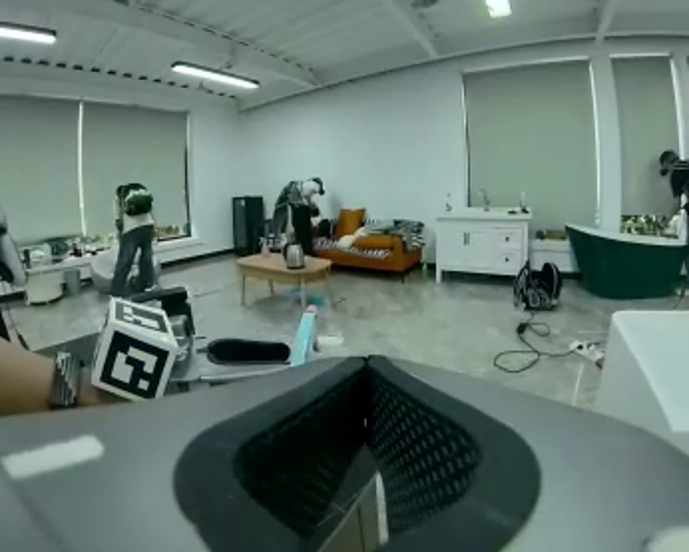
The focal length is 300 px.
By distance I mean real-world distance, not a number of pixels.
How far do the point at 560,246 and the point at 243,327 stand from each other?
3.41 meters

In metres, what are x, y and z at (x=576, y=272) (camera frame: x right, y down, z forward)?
(2.626, 0.056, 2.899)

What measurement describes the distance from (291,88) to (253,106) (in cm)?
109.7

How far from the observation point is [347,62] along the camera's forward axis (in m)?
3.51

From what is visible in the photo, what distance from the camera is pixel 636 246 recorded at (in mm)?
1986

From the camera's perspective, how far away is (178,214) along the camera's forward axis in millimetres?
4873

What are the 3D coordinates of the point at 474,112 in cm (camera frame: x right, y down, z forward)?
(163.0, -200.0, 316.4)

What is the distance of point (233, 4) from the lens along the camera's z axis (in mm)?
2028

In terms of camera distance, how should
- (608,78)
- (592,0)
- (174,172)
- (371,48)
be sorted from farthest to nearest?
1. (174,172)
2. (371,48)
3. (608,78)
4. (592,0)

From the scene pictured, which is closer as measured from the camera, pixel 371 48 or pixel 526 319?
pixel 526 319

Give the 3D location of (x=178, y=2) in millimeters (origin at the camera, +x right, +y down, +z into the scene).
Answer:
(-1604, -2368, 1865)

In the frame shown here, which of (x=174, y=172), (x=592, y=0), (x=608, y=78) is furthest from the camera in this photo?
(x=174, y=172)

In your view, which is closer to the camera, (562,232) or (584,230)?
(584,230)

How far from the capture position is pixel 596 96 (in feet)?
7.46

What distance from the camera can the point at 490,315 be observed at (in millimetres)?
2447

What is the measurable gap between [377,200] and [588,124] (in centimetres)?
289.5

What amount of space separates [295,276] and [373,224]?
1.69 metres

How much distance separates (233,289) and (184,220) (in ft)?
7.67

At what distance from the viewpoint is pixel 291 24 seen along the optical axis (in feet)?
8.12

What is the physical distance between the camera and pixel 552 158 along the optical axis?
2.84 meters

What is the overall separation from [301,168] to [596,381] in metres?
4.58

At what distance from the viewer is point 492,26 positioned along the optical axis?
7.817 ft

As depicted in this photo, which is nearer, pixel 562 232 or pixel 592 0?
pixel 592 0
